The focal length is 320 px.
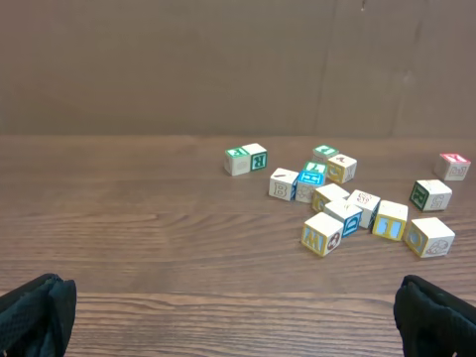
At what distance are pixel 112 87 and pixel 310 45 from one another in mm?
370

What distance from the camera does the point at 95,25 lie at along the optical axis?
1.793 ft

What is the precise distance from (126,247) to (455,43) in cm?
60.8

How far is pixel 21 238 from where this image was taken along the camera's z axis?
353 mm

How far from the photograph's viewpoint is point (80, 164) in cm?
50.8

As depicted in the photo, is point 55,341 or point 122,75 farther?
point 122,75

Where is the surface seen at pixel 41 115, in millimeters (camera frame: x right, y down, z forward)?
(-404, -130, 642)

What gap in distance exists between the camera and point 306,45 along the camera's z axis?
0.55 metres

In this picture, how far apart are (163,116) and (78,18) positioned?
0.719 feet

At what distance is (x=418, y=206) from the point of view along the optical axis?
422 mm

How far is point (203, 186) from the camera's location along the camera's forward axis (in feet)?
1.50

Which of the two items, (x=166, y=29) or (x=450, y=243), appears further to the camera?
(x=166, y=29)

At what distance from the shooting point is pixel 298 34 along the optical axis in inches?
21.34

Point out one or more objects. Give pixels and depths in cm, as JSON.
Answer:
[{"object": "cardboard wall", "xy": [203, 59], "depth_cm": 56.7}]

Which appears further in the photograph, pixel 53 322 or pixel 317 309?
pixel 317 309

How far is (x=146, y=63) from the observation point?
1.886ft

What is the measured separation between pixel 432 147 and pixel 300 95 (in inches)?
9.85

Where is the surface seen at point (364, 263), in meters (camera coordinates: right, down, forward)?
(0.129, 0.087, 0.335)
